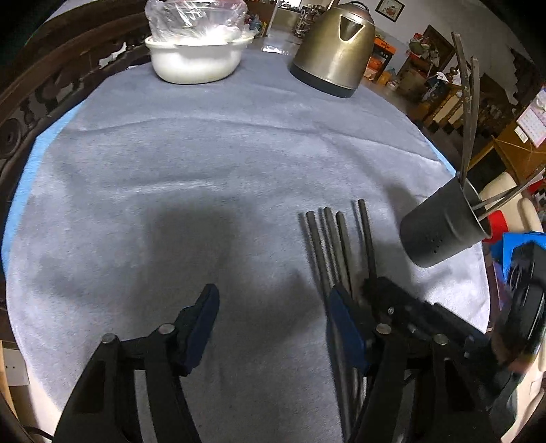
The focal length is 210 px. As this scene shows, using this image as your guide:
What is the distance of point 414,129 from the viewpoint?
0.435 m

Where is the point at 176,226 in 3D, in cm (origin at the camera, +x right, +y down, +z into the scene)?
(-7.7, -0.6, 15.6)

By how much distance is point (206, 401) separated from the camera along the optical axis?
0.346ft

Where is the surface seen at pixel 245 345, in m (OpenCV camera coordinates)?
(-0.019, 0.078, 0.132)

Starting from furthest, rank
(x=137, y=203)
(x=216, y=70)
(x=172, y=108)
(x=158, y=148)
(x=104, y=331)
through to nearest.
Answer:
(x=216, y=70) → (x=172, y=108) → (x=158, y=148) → (x=137, y=203) → (x=104, y=331)

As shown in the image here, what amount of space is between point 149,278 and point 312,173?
0.618 ft

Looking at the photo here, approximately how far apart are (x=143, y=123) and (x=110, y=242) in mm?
155

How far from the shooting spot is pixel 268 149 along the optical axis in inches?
8.62

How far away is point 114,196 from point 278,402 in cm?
22.0

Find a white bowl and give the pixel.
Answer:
(196, 58)

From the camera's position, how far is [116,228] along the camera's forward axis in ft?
0.456

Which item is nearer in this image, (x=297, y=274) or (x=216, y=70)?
(x=297, y=274)

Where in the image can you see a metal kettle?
(336, 51)

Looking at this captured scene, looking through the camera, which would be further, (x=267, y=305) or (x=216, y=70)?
(x=216, y=70)

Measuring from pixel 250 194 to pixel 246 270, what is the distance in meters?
0.071

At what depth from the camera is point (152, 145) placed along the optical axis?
18.3cm

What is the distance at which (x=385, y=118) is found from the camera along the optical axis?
1.259 feet

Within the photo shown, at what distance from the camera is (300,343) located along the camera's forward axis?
14.1 cm

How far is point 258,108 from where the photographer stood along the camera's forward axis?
0.834 ft
